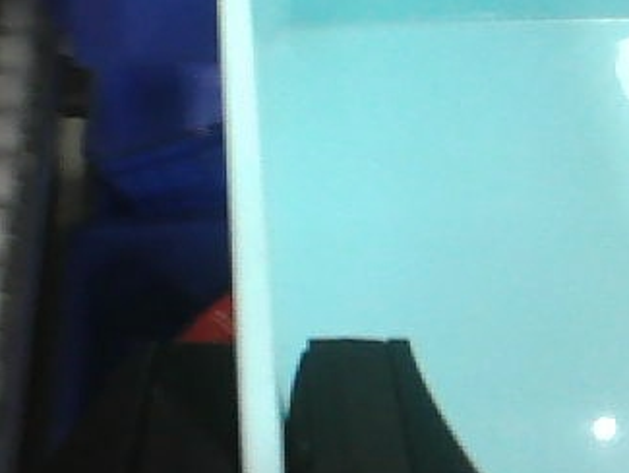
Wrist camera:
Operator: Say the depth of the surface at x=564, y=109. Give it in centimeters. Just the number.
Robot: 23.5
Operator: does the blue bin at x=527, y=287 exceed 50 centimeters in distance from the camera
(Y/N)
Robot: N
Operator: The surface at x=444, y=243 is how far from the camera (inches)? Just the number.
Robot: 8.9
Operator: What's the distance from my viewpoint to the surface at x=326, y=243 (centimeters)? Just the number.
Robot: 22.8
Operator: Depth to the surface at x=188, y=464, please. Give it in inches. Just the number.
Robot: 3.6
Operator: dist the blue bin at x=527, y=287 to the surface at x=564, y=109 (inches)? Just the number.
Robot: 1.8
